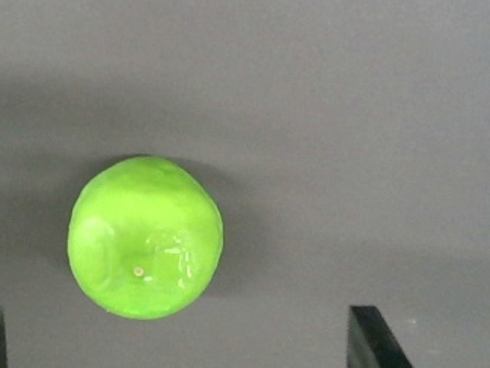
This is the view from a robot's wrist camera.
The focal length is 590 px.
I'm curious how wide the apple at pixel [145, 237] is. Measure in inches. 2.9
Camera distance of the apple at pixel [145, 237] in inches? 9.9
